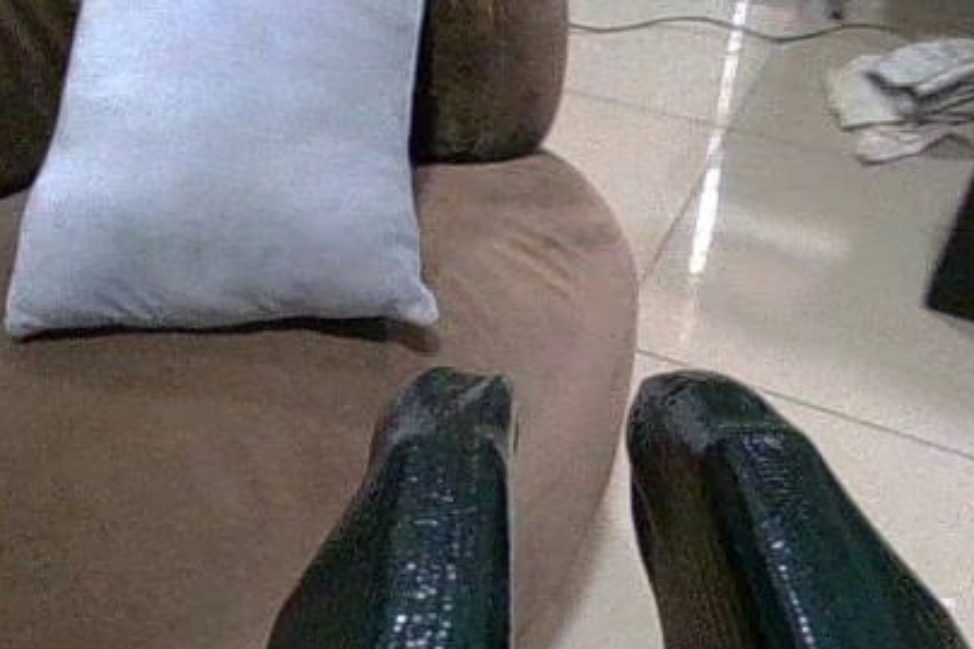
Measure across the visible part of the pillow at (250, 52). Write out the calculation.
True size: about 22.2 cm
Opposite edges: (73, 46), (415, 59)
Size in the image = sqrt((415 - 73)^2 + (59 - 46)^2) = 342 px
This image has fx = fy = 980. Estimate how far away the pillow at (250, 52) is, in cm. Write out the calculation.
Distance from the camera = focal length * true size / size in the image = 980 * 22.2 / 342 = 63.6 cm
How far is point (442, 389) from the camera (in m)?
0.091
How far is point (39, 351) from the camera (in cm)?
63.6
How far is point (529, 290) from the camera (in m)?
0.694
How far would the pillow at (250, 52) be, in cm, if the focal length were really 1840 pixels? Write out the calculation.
Distance from the camera = focal length * true size / size in the image = 1840 * 22.2 / 342 = 119.4 cm
